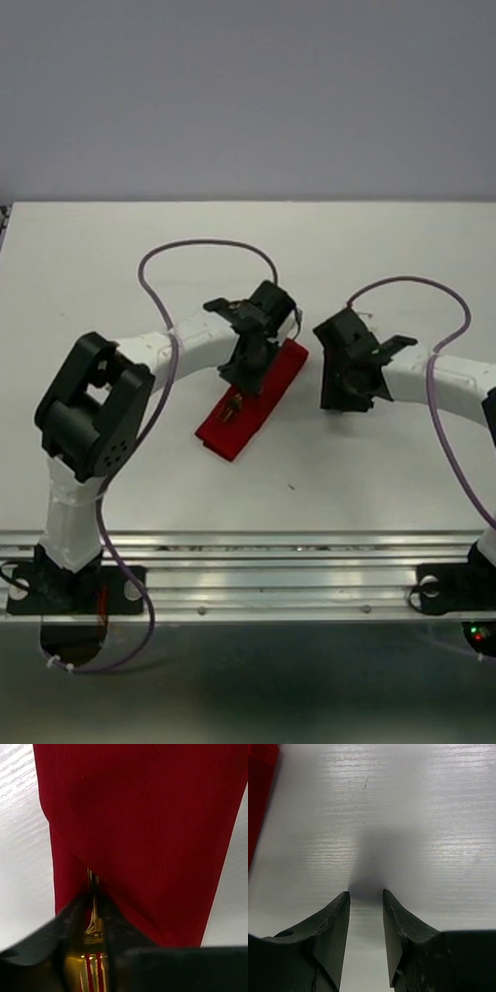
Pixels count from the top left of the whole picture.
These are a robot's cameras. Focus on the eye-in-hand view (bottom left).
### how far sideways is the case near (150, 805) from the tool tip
Maybe 28 mm right.

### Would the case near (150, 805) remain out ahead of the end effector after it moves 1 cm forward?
Yes.

